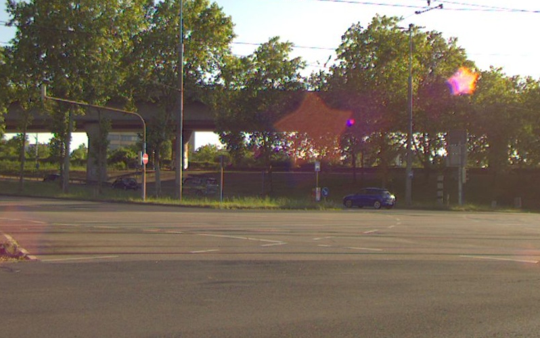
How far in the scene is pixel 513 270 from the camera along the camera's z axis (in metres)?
11.6

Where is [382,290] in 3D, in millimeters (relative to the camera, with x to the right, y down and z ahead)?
(1470, 1551, 9039)

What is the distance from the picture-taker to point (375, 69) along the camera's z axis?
63841 millimetres

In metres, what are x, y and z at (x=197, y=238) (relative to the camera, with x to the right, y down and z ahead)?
(-1.74, 1.59, 15.71)

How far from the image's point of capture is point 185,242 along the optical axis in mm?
14700

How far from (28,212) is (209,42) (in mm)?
29369

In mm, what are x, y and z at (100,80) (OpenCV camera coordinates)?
(-13938, -6994, 53438)

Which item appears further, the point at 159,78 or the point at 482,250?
the point at 159,78

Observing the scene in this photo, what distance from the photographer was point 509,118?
216ft

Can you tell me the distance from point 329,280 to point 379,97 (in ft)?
190

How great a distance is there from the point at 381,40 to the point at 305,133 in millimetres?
18632

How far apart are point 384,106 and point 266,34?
16732mm

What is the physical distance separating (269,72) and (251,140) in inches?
298

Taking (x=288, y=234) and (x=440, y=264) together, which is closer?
(x=440, y=264)

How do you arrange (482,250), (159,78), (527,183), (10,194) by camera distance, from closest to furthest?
(482,250), (10,194), (159,78), (527,183)

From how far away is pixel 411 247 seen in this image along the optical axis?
15.3 m

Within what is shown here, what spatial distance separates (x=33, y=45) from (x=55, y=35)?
3.30 meters

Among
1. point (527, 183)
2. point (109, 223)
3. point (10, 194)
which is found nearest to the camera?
point (109, 223)

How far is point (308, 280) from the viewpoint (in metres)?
9.69

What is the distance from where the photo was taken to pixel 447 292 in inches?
357

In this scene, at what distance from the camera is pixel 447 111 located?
64161 mm

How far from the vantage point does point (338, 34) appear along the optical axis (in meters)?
72.3

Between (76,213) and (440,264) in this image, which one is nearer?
(440,264)
